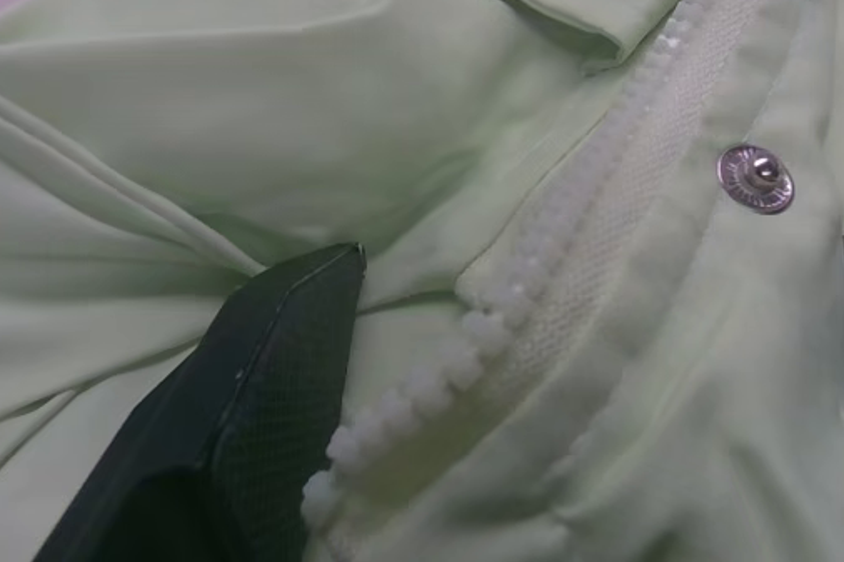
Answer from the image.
(1) Not the length, the width: how wide is the metal snap in cm? No need to be exact.
Solution: Approximately 1 cm.
(2) Tell me the distance from the viewpoint to the pale plastic zipper teeth. Give it in cm. No need to be exact.
Solution: Approximately 8 cm.
(3) Depth estimate for the metal snap, please. Give it in cm. No need to be exact.
Solution: Approximately 8 cm.
